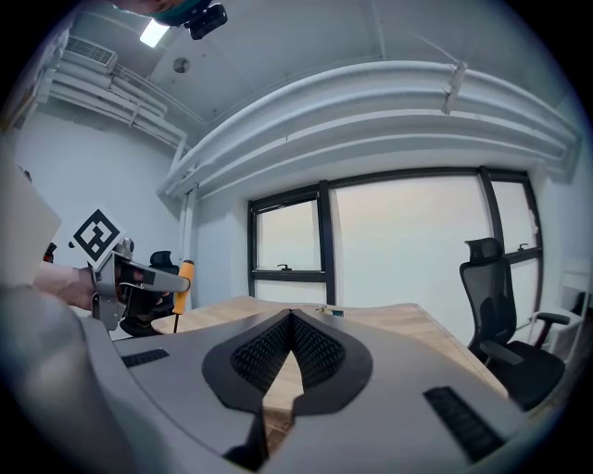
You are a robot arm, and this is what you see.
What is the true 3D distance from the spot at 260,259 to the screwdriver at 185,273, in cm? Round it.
133 centimetres
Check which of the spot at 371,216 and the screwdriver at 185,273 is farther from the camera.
The spot at 371,216
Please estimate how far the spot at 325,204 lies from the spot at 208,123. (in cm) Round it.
197 centimetres
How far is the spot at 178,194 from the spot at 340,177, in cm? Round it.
192 centimetres
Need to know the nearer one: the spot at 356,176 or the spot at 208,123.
The spot at 356,176
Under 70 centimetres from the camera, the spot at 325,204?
No
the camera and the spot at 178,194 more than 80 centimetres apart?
Yes
